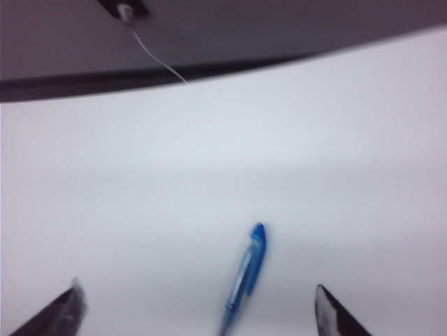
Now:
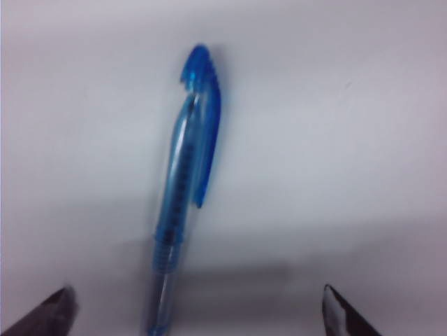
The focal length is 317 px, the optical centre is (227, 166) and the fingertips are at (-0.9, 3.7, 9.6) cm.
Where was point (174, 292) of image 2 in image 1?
out of view
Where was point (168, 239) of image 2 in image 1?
[232, 309]
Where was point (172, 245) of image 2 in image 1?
[233, 312]
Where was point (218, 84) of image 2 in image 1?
[265, 239]
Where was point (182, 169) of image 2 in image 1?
[244, 274]
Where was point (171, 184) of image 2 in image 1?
[238, 281]
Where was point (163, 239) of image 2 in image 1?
[230, 308]
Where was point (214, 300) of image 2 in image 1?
out of view
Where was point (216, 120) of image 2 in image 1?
[263, 255]
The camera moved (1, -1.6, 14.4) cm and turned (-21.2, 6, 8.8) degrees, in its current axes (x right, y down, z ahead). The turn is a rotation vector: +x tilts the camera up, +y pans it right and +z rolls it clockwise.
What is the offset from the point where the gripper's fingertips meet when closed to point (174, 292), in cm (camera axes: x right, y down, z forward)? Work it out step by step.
In image 1: out of view, so can't triangulate
Depth by eye ~ 13.7 cm
Right of the camera = (x - centre x) * depth / focal length = (174 - 227) * 13.7 / 317 = -2.3 cm
Down from the camera = (y - centre y) * depth / focal length = (292 - 166) * 13.7 / 317 = 5.4 cm
From the fingertips = (right, down, depth) - fingertips = (-2.3, 5.4, 13.7) - (-0.9, 3.7, 9.6) = (-1.4, 1.7, 4.1) cm
Would closing now pinch that exact spot? no
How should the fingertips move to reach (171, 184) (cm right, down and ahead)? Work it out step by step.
In image 1: (238, 281)
Lens distortion: small
With the camera's turn undone = (238, 281) rotated by (21.2, -6, -8.8) degrees = (213, 159)
Shift in x = 213 - 171 = 42 px
Pixels from centre = 213 - 227 = -14 px
Depth = (focal length * move right - pixels from centre * move ahead) / shift = (317 * 1 - (-14) * 14.4) / 42 = (317 - (-201.6)) / 42 = 518.6 / 42 = 12.3 cm
Right of the camera = (x - centre x) * depth / focal length = (171 - 227) * 12.3 / 317 = -2.2 cm
Down from the camera = (y - centre y) * depth / focal length = (184 - 166) * 12.3 / 317 = 0.7 cm
From the fingertips = (right, down, depth) - fingertips = (-2.2, 0.7, 12.3) - (-0.9, 3.7, 9.6) = (-1.3, -3.0, 2.7) cm
Would closing now pinch that exact spot? no
